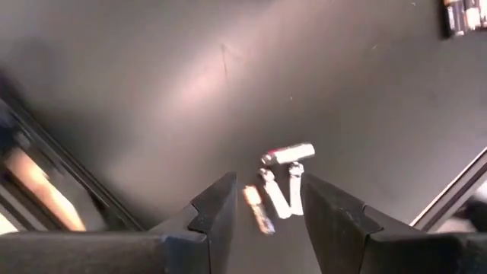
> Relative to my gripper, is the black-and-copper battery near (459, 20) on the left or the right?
Right.
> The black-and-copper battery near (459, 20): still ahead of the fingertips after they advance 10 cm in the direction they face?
Yep.
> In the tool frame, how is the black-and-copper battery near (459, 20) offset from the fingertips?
20.6 cm right / 8.5 cm up / 17.8 cm forward.
